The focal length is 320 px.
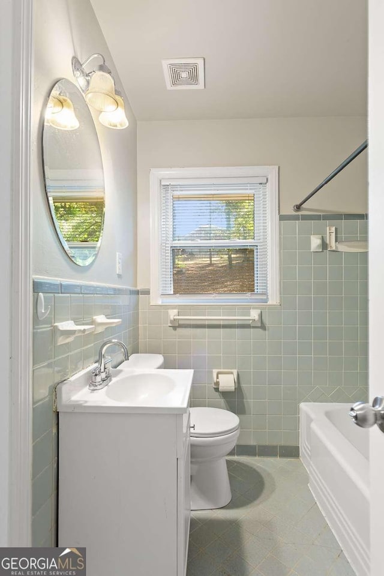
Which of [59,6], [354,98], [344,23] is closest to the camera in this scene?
[59,6]

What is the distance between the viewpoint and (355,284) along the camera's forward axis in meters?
2.35

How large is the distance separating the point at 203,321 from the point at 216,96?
5.15ft

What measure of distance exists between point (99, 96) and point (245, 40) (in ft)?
2.92

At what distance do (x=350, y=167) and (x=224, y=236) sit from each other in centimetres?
106

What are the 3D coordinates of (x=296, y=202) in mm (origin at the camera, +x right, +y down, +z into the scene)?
(792, -647, 2387)

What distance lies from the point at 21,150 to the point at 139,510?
1.22m

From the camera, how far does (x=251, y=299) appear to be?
7.94 ft

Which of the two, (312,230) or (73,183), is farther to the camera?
(312,230)

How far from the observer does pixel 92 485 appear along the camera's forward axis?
1.11m

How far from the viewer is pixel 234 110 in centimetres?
229

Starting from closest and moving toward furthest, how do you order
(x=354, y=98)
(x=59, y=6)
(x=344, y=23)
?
1. (x=59, y=6)
2. (x=344, y=23)
3. (x=354, y=98)

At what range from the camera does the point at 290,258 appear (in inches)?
93.2

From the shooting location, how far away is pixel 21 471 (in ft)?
2.91

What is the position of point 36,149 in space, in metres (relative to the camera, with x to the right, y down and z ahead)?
(-0.50, -0.44, 1.01)

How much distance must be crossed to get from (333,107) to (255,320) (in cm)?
163

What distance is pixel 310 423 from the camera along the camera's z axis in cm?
212

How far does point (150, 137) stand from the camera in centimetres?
244

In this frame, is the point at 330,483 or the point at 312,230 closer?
the point at 330,483

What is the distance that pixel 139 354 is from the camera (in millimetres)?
2205

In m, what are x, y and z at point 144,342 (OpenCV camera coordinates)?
(-0.36, 0.42, 2.41)

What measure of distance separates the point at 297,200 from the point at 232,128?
741 mm

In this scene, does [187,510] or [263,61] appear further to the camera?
[263,61]
